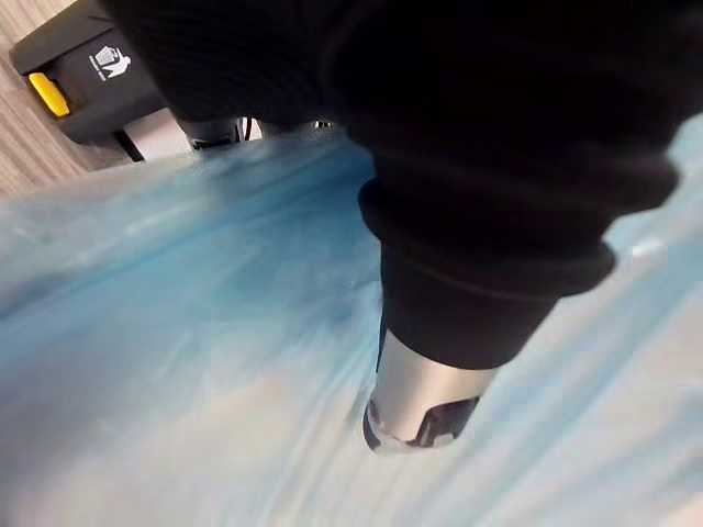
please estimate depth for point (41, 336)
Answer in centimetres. 10.6
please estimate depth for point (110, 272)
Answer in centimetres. 11.2
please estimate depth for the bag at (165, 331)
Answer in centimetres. 12.2
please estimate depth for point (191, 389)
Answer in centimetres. 12.9
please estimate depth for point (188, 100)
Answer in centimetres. 6.5
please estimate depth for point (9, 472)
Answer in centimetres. 10.2
